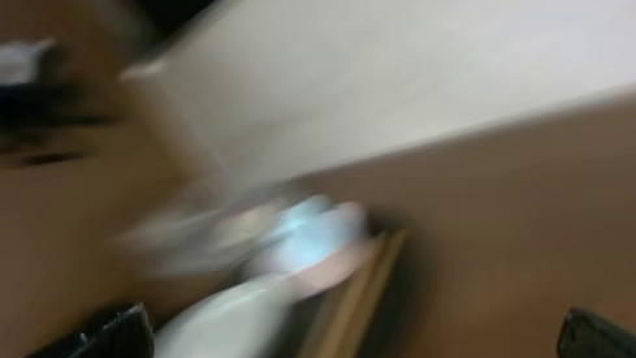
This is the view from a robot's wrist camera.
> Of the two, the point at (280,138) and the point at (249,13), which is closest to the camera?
The point at (249,13).
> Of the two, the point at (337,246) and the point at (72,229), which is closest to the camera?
The point at (337,246).
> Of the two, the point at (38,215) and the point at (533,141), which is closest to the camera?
The point at (533,141).
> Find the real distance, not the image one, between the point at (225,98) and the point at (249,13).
10 in.
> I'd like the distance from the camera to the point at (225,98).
39 in.
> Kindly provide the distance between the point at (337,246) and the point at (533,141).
11 in.
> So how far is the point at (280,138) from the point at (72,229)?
19 in.
